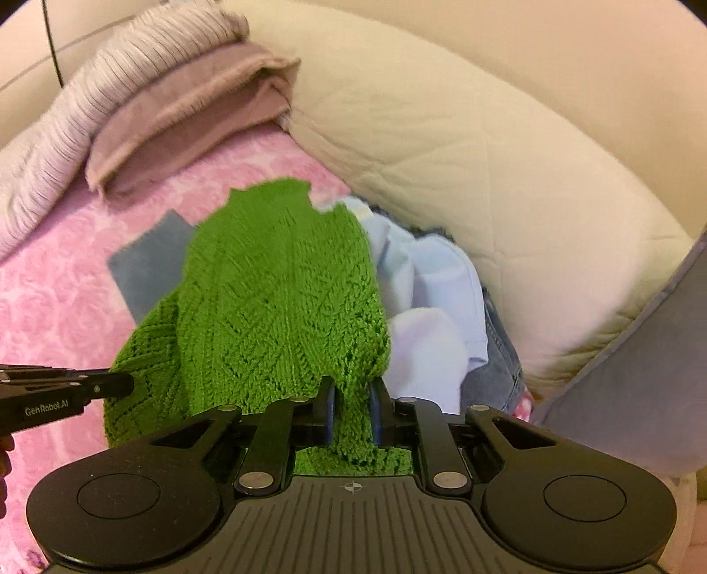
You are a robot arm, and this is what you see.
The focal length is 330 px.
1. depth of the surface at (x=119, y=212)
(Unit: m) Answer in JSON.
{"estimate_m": 0.530}
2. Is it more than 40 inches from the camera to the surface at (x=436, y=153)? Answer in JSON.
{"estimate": false}
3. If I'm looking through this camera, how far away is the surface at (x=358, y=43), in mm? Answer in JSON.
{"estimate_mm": 463}
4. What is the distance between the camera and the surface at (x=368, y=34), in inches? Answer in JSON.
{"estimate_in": 18.5}
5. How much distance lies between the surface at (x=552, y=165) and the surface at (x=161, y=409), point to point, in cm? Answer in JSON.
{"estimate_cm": 47.5}
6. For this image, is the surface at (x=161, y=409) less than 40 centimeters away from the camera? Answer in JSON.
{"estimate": true}
